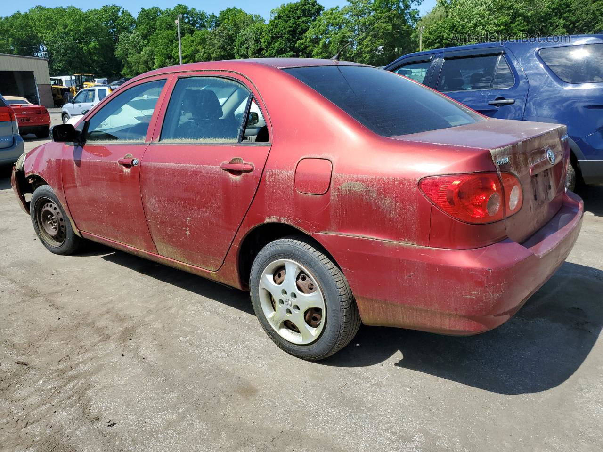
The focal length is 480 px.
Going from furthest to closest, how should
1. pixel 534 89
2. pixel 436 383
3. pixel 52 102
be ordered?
1. pixel 52 102
2. pixel 534 89
3. pixel 436 383

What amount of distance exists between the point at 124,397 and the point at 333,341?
113cm

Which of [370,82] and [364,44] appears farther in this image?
[364,44]

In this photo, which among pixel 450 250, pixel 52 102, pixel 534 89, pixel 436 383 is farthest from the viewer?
pixel 52 102

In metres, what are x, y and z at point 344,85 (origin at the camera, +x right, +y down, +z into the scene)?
(0.26, -0.83, 2.84)

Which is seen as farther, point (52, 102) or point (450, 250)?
point (52, 102)

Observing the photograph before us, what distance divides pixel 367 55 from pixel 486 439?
56012mm

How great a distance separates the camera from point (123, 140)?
360 cm

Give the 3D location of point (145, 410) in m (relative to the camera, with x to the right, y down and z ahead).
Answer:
(-0.78, 0.92, 2.38)

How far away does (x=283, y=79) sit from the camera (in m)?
2.74

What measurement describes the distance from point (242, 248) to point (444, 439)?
1.54m

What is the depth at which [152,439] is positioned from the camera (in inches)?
86.0

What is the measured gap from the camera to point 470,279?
2.05 meters

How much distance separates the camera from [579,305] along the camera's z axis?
3.32 metres

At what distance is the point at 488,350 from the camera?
2.83 metres

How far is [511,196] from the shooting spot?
7.23 feet

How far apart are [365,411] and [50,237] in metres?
3.74

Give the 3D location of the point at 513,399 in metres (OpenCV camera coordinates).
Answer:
(1.06, 0.87, 2.38)

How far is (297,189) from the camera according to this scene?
249 centimetres

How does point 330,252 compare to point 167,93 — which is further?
point 167,93

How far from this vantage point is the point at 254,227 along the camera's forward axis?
108 inches

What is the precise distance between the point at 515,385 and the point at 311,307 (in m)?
1.14

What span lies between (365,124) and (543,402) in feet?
5.39
